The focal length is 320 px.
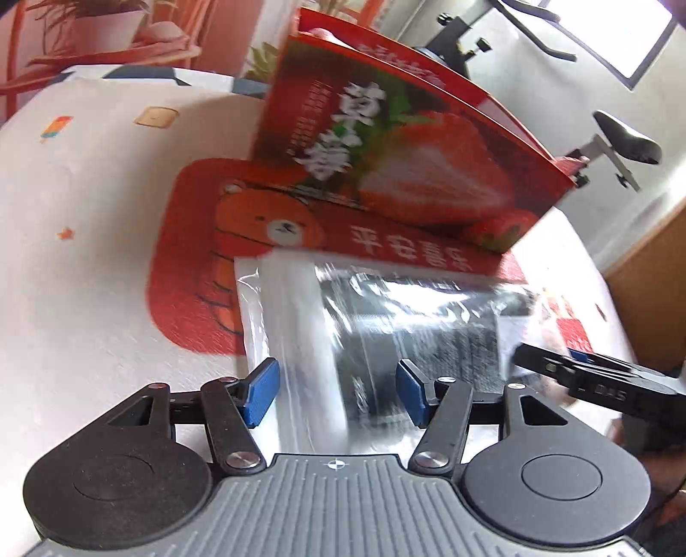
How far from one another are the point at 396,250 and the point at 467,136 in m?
0.11

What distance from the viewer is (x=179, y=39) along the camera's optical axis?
1.456 feet

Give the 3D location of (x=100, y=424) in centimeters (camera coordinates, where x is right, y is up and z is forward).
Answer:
(-6.1, -3.5, 6.1)

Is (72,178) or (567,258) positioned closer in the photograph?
(72,178)

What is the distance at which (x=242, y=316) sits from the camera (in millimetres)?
181

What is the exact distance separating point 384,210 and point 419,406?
211 mm

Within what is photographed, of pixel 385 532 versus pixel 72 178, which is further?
pixel 72 178

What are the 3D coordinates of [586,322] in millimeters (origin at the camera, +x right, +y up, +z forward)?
(371, -50, 369)

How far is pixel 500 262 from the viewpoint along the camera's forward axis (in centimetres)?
34.0

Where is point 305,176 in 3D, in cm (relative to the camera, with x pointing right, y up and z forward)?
(-2.5, 9.0, 24.4)

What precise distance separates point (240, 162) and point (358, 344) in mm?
192

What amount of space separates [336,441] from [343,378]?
1.33 inches

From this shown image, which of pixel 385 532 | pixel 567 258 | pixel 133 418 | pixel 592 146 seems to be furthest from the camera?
pixel 592 146

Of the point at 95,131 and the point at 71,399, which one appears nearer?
the point at 71,399

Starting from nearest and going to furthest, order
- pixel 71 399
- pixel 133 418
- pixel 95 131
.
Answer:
pixel 133 418, pixel 71 399, pixel 95 131

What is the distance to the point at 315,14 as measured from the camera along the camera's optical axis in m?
0.28

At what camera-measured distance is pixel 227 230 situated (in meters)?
0.21

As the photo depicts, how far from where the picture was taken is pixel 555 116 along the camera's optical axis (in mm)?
843

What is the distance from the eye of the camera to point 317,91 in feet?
0.60

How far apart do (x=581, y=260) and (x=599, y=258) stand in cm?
35.8

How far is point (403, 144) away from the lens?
0.731 feet

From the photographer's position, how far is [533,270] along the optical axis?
0.37m

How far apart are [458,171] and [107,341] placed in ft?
0.93
